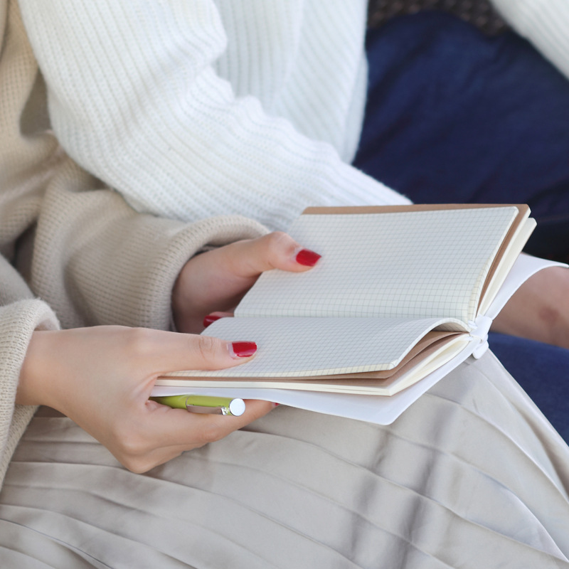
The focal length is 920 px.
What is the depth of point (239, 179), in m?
0.704
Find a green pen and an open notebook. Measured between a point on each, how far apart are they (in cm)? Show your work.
Green pen: pixel (204, 404), depth: about 49.6 cm
Open notebook: pixel (373, 305), depth: about 52.9 cm
Gap in the image plane: about 10.8 cm
Depth gap = 52.9 - 49.6 = 3.3 cm
Straight-line distance = sqrt(gap in the image plane^2 + depth gap^2) = sqrt(10.8^2 + 3.3^2) = 11.3 cm
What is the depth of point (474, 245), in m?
0.521
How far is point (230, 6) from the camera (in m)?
0.773
